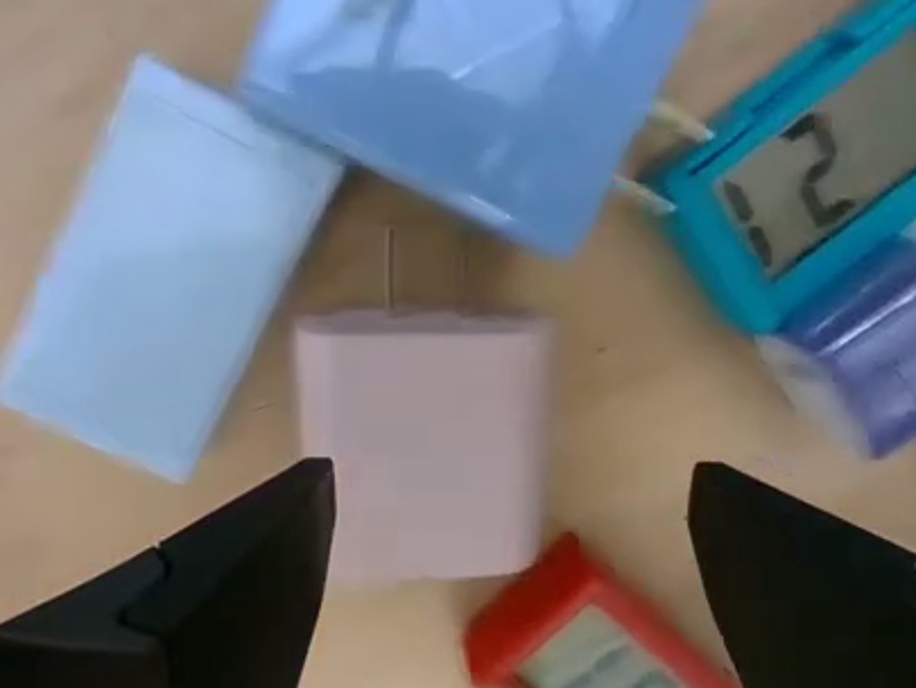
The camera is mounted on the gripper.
To centre the teal clock at pixel (842, 139), which direction would be counterproductive to pan, left or right?
[A] left
[B] right
A
Between the pink block at pixel (424, 446) and the red mini clock at pixel (605, 671), which has the larger pixel column number, counting from the image's left edge: the pink block at pixel (424, 446) or the red mini clock at pixel (605, 671)?
[A] the pink block
[B] the red mini clock
B
In a horizontally flipped copy of this image, which side of the pale blue block at pixel (166, 268) would the pink block at pixel (424, 446) be on, right or left?
[A] left
[B] right
A
If we keep only the pixel columns to the right of the red mini clock at pixel (605, 671)'s center, is the teal clock at pixel (842, 139)'s center kept?
[A] yes
[B] no
A
